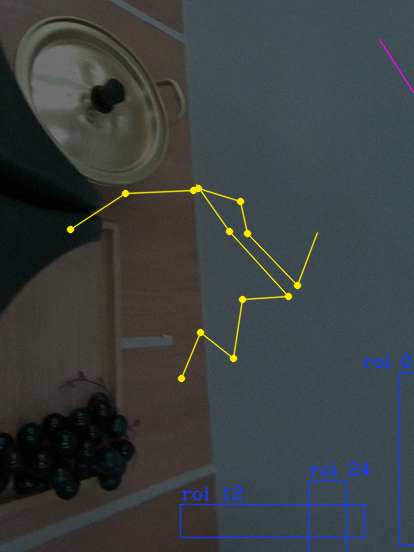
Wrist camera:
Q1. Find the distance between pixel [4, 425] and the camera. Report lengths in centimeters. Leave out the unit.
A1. 36.1

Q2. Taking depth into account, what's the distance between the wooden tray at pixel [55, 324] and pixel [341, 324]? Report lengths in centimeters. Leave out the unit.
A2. 28.5

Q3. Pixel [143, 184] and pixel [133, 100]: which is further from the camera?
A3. pixel [143, 184]

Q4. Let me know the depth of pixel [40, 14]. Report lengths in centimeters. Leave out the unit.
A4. 45.7

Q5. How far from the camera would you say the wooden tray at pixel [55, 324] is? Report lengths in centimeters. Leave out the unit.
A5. 40.8

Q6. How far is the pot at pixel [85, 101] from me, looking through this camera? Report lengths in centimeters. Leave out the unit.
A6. 39.1

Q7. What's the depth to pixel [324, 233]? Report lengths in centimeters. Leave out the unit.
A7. 45.1

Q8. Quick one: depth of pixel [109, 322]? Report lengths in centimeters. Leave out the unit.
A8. 44.5

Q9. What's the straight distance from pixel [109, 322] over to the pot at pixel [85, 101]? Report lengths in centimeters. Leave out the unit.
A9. 22.1

